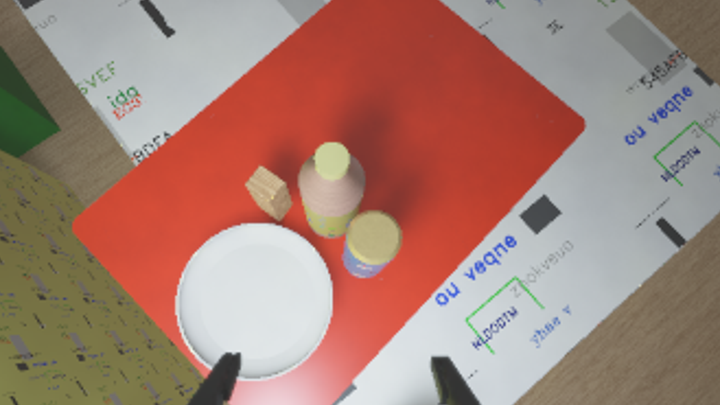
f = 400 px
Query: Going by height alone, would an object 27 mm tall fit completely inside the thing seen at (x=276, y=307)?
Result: no
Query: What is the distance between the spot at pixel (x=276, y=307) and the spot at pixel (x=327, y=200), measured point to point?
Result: 177 mm
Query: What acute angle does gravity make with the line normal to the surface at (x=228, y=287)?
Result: 0 deg
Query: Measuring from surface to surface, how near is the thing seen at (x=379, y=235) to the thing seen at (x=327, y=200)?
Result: 11 mm
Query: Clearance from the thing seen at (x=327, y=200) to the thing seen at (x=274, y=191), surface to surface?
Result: 19 mm
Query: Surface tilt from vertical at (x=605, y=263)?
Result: 90 deg
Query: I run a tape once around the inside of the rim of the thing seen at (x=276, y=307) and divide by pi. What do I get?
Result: 179 mm
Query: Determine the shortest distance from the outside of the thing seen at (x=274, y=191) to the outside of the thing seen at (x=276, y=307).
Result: 10 mm
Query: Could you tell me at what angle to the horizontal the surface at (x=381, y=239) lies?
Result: 0 deg
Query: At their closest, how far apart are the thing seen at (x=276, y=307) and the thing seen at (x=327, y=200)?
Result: 18 mm
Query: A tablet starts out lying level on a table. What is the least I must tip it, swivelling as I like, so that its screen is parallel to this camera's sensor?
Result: 17 deg
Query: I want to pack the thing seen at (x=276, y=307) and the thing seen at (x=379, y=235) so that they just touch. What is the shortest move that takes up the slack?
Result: 23 mm
